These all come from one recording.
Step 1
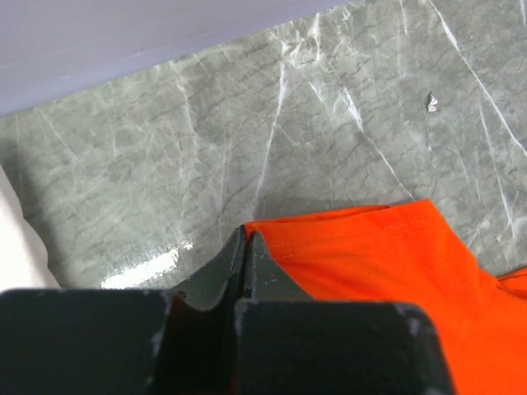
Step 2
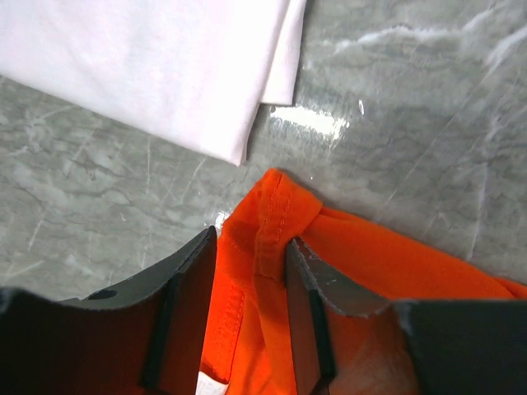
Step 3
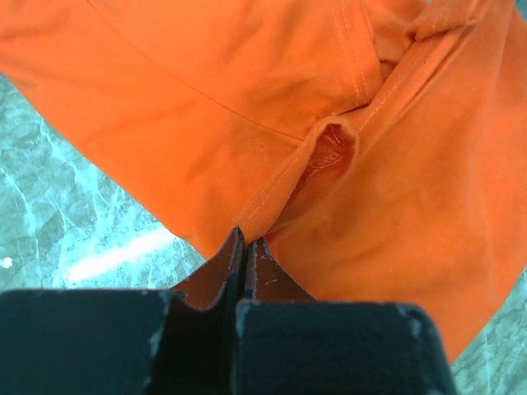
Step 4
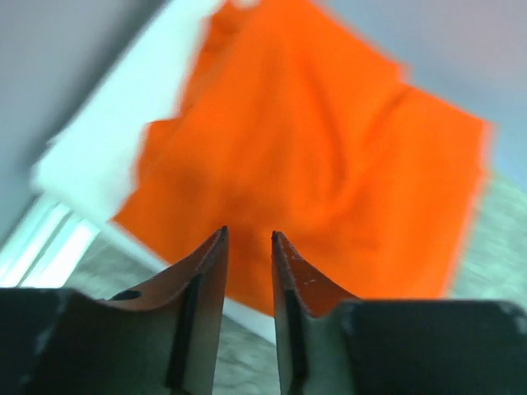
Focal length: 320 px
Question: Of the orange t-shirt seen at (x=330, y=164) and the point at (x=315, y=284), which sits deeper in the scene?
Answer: The orange t-shirt seen at (x=330, y=164) is deeper.

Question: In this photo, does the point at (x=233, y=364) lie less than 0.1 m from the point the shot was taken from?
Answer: No.

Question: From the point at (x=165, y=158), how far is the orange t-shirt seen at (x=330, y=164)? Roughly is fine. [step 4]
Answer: Looks like 0.11 m.

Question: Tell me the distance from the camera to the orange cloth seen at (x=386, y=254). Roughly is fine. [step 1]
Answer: Approximately 0.22 m.

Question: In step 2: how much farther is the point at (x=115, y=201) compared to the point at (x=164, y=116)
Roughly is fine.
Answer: By about 0.04 m.

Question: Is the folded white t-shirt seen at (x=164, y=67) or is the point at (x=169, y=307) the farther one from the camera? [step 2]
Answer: the folded white t-shirt seen at (x=164, y=67)

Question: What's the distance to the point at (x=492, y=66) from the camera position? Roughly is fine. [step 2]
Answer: Roughly 0.13 m from the viewpoint.

